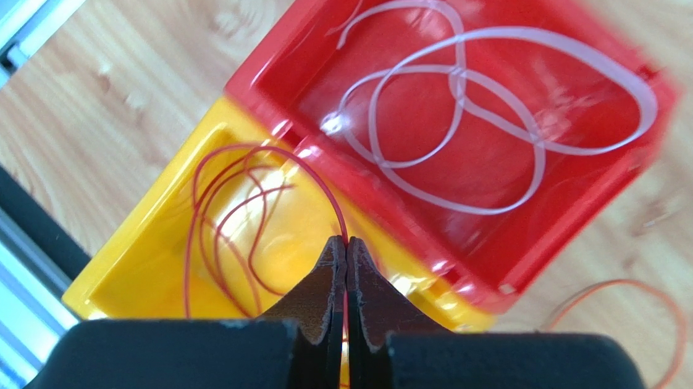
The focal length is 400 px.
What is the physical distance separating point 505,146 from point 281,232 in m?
0.146

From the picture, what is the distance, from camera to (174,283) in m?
0.234

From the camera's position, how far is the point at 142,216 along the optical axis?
178 mm

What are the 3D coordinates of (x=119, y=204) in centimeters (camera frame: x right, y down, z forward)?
(-14.4, 0.6, 25.4)

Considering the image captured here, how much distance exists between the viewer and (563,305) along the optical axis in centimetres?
25.2

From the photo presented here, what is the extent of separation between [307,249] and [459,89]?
5.25 inches

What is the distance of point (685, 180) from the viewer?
0.239 metres

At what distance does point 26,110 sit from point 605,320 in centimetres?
38.9

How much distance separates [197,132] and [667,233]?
0.276 m

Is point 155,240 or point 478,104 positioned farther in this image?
point 478,104

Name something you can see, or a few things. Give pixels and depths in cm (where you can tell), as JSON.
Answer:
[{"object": "red bin", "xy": [558, 220], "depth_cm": 20.4}, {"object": "yellow bin", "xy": [143, 251], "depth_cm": 19.4}, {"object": "thin red cable", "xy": [226, 158]}, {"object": "white cable", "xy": [468, 122]}]

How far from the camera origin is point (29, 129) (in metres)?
0.250

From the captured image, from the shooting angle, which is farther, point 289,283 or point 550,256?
point 289,283

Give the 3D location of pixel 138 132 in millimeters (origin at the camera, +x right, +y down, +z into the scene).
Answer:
(-129, -39, 248)

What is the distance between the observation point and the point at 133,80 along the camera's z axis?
0.244 metres

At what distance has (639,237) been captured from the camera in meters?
0.245

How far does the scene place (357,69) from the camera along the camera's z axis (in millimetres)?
236

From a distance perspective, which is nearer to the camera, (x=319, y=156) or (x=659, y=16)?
(x=319, y=156)
